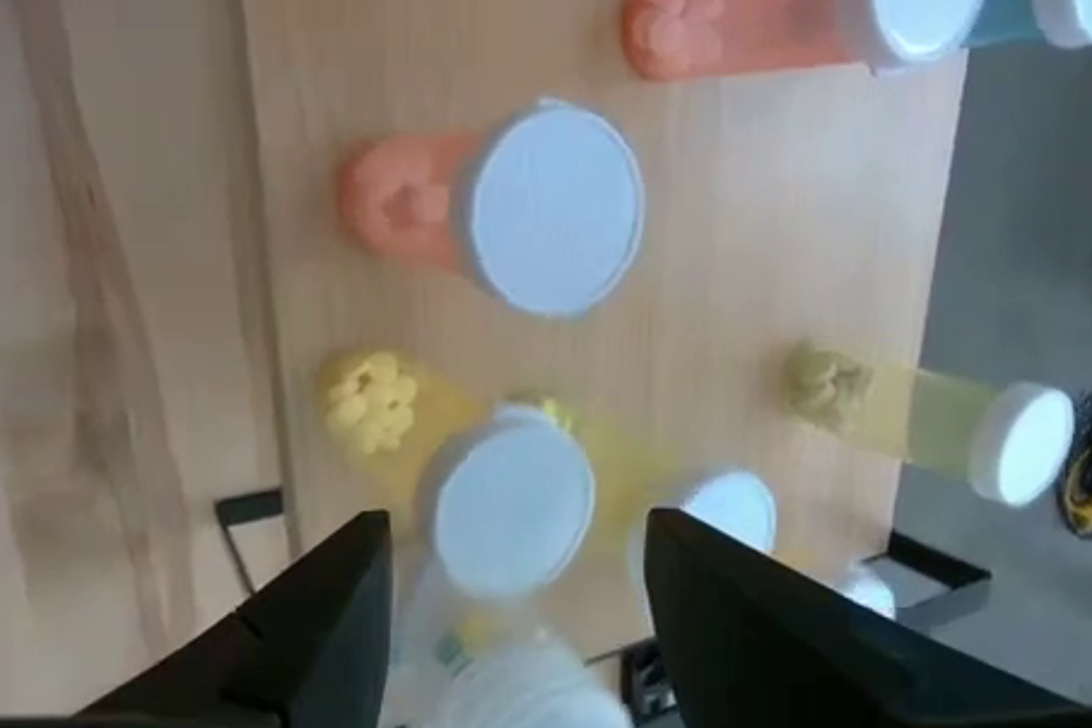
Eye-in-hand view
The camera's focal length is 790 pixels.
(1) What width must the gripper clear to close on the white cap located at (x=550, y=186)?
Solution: Roughly 1.1 in.
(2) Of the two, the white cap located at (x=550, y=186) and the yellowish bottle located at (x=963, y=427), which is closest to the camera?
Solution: The white cap.
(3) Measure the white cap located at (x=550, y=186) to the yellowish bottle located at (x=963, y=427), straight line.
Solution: Roughly 5.1 in.
